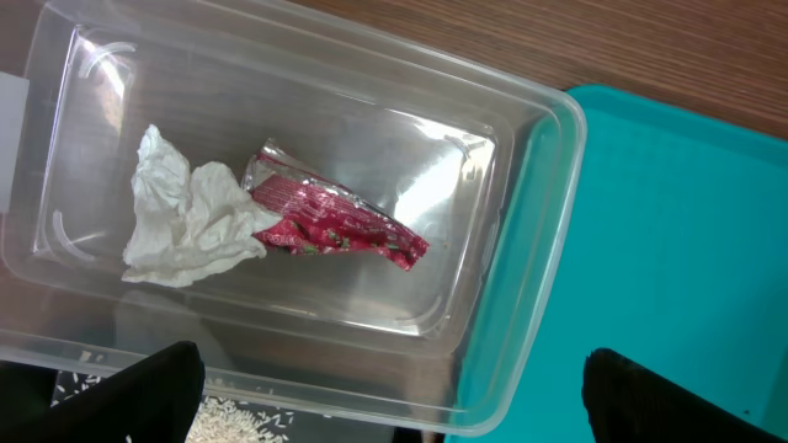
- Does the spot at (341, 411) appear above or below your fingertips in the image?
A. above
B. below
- B. below
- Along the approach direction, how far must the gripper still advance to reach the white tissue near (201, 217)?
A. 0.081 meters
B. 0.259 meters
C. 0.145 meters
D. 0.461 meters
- C. 0.145 meters
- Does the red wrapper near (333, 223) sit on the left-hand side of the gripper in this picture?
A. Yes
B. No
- A. Yes
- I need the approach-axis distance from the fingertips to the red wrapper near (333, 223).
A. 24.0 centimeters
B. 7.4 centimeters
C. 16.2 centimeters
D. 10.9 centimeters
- C. 16.2 centimeters
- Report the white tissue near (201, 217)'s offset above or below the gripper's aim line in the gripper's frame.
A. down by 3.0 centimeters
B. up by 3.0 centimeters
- A. down by 3.0 centimeters
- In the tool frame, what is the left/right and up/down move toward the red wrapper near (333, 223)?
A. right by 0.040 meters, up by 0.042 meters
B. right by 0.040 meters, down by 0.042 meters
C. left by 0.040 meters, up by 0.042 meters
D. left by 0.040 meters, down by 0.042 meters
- D. left by 0.040 meters, down by 0.042 meters
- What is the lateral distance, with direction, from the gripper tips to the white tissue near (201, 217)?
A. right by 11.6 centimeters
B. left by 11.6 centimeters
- B. left by 11.6 centimeters
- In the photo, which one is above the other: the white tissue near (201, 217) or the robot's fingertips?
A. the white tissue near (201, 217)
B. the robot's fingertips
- A. the white tissue near (201, 217)
